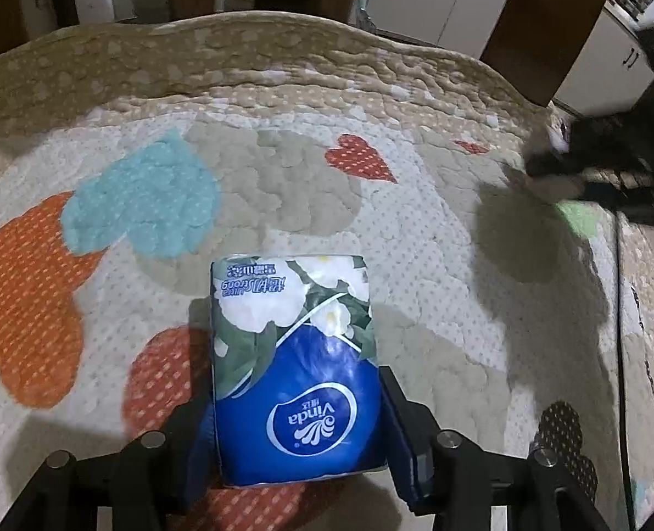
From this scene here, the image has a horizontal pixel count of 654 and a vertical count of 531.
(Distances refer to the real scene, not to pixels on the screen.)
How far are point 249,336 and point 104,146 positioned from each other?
0.171m

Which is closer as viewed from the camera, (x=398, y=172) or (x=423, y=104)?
(x=398, y=172)

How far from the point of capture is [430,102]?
0.243m

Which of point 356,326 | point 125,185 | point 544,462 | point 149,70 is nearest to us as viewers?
point 544,462

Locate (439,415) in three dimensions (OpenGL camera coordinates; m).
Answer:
(0.049, -0.064, -0.130)

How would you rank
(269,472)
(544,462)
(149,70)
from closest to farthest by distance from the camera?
(544,462)
(269,472)
(149,70)

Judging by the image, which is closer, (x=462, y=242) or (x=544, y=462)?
(x=544, y=462)

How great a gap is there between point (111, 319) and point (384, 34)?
1596 mm

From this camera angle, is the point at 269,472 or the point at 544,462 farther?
the point at 269,472

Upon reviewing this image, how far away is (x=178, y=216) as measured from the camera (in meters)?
0.149

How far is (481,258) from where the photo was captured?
17.8 cm

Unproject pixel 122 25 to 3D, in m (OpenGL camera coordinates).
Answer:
(-0.127, 0.160, -0.148)

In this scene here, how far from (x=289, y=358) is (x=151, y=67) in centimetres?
21.2

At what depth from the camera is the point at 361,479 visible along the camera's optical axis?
0.110 meters

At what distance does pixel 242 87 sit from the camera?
0.686 feet

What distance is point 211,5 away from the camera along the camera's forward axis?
15.8cm

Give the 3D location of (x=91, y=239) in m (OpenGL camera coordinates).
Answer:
(-0.114, 0.014, -0.135)

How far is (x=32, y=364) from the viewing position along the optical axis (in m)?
0.101

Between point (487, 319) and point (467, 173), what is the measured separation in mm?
110

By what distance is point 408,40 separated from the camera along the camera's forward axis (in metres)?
1.268

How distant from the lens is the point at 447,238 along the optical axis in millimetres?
179

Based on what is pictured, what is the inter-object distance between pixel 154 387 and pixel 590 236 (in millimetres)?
321

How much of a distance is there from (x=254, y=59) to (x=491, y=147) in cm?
19.8
